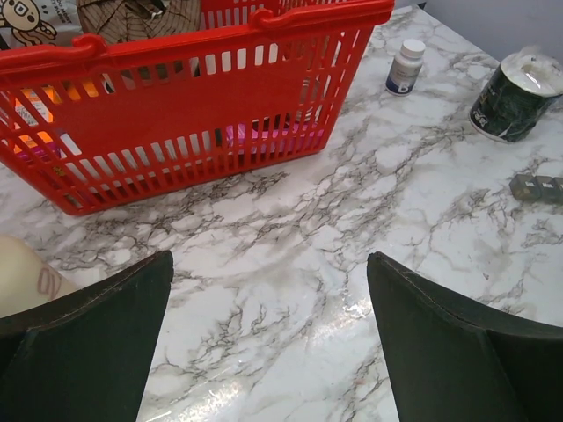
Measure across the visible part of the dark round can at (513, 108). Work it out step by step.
Physical size: about 9.5 cm
Edge pixels: (483, 90), (536, 122)
Size in the image = sqrt((536 - 483)^2 + (122 - 90)^2) = 62 px
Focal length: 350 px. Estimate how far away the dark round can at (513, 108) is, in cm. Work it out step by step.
Depth = focal length * physical size / size in the image = 350 * 9.5 / 62 = 53.6 cm
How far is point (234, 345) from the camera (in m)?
0.380
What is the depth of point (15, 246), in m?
0.309
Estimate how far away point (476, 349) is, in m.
0.066
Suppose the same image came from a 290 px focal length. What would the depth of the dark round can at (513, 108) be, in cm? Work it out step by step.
Depth = focal length * physical size / size in the image = 290 * 9.5 / 62 = 44.4 cm
